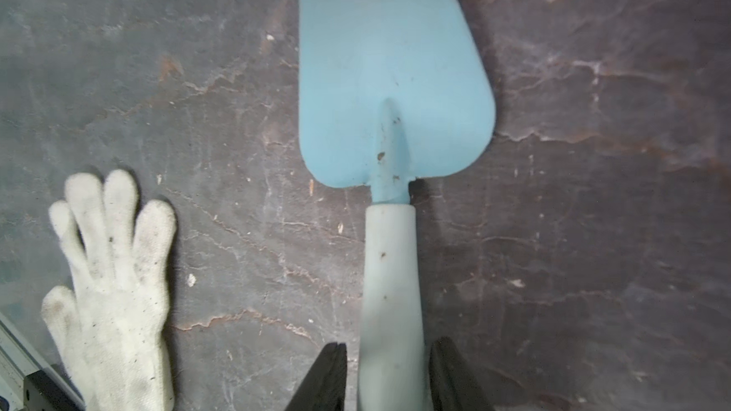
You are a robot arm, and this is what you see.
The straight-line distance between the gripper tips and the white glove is 21.5 cm.
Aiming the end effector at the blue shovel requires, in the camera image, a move up.
